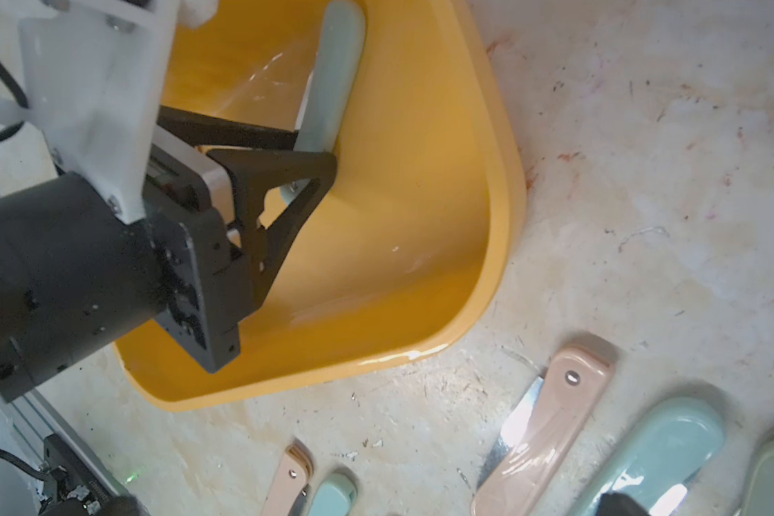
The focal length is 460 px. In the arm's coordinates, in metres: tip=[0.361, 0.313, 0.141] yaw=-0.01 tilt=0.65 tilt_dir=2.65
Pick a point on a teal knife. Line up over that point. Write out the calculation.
Teal knife: pixel (650, 469)
Spot straight below the gripper: (538, 321)
Error right in the image: about 0.045 m
Error up in the image: about -0.043 m
Image right, in the arm's axes = (cos(yaw), sin(yaw)) = (cos(-0.01), sin(-0.01)) = (1.000, -0.010)
Image up, in the arm's axes = (-sin(yaw), cos(yaw)) = (0.010, 1.000)
Move = error right * image right + error up * image up = 0.045 * (1.000, -0.010) + (-0.043) * (0.010, 1.000) = (0.045, -0.043) m
New position = tip + move = (0.361, 0.313) + (0.045, -0.043) = (0.406, 0.270) m
Distance to move = sqrt(0.045^2 + (-0.043)^2) = 0.062 m
Lined up already (within 0.02 m)? 0.062 >= 0.02, so no
